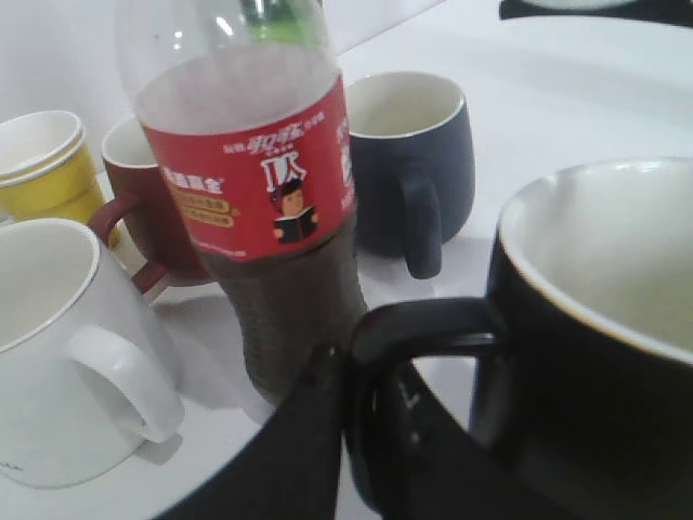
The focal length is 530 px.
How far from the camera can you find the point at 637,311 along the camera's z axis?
0.447 feet

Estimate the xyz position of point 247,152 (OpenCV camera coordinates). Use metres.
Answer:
(-0.026, -0.024, 0.142)

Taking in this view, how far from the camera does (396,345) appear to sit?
0.096m

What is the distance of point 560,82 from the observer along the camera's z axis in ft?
1.482

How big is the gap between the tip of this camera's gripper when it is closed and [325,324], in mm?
79

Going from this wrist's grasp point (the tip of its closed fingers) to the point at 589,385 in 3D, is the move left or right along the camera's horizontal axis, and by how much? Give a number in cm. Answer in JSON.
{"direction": "right", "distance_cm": 3.4}

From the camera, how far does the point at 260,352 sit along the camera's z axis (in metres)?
0.210

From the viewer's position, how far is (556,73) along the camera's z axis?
1.525 feet

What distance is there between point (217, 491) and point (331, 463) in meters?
0.018

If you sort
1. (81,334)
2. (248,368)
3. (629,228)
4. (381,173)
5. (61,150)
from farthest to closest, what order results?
(61,150)
(381,173)
(248,368)
(81,334)
(629,228)

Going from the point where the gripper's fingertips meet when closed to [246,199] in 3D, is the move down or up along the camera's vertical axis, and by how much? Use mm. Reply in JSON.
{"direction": "up", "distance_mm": 47}

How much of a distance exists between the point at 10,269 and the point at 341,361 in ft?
0.693

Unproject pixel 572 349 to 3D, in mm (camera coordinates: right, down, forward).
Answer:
(34, 16, 81)

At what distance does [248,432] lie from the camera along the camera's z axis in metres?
0.243

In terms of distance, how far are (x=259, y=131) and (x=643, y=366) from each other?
103 millimetres

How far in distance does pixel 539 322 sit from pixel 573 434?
0.75 inches

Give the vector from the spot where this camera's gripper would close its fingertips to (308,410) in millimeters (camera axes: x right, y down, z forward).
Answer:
(-9, -8, -32)

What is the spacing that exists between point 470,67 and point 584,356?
1.515 ft

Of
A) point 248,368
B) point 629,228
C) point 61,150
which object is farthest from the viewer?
point 61,150

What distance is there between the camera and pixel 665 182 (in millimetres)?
126

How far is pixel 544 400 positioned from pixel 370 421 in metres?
0.032

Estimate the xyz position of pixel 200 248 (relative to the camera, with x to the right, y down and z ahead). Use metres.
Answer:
(-0.047, 0.002, 0.171)

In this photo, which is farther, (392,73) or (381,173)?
(392,73)

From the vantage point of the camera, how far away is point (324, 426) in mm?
83

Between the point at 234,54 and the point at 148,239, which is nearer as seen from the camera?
the point at 234,54

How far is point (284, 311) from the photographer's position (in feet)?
0.611

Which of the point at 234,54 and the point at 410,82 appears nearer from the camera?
the point at 234,54
